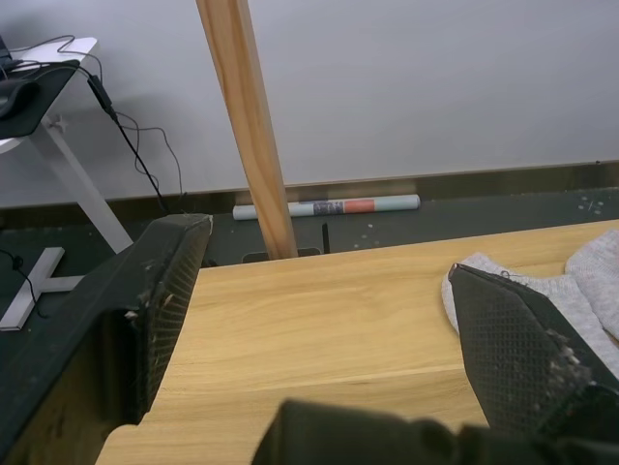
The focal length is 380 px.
When you look at this photo, can you tell me which of the two, pixel [273, 243] or pixel [558, 259], is positioned farther away from the camera that took it?

pixel [273, 243]

Pixel [394, 215] closer than pixel [528, 254]? Answer yes or no.

No

distance from the grey socks at [581, 282] to pixel [160, 273] (millimeters)? Just the number.

285

Which is closest to the camera between the grey socks at [581, 282] and pixel [562, 329]?

pixel [562, 329]

I'd like to know the distance between pixel [558, 259] and pixel [273, 243]. (in millimeters) Just the number.

225

